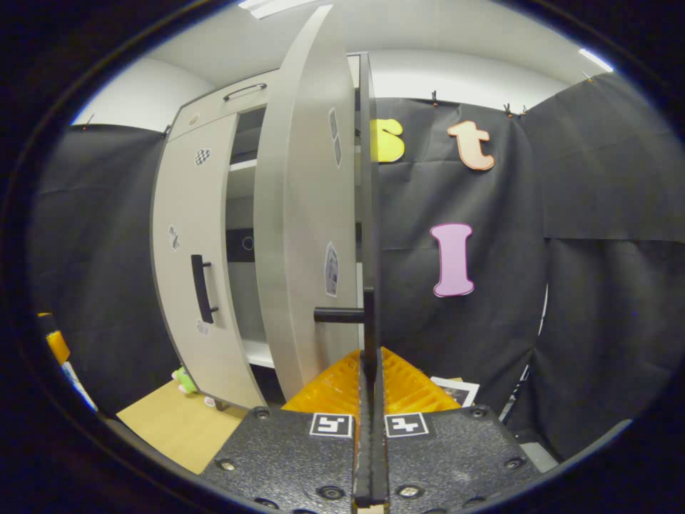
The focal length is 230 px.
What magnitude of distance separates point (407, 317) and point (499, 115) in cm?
85.3

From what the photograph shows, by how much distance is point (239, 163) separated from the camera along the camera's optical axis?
27.4 centimetres

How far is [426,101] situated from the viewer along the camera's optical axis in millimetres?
560

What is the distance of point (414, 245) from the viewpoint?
1.963ft

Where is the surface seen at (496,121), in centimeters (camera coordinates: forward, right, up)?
(51.0, 50.4, 53.9)

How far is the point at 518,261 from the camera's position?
53.6 centimetres

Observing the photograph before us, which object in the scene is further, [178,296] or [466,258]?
[466,258]

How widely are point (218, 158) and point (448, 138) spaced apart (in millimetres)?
627

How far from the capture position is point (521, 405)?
53.1 centimetres

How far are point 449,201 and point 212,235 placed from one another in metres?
0.579

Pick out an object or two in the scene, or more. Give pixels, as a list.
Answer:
- small green toy (184, 380)

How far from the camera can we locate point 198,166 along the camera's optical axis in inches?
10.52

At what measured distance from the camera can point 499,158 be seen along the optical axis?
0.524 m

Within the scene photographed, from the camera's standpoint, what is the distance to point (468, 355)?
1.923 feet

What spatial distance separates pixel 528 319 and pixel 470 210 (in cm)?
45.3

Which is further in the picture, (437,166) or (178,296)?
(437,166)

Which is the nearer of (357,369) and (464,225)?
(357,369)

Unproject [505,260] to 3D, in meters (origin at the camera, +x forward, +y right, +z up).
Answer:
(0.546, 0.475, -0.010)
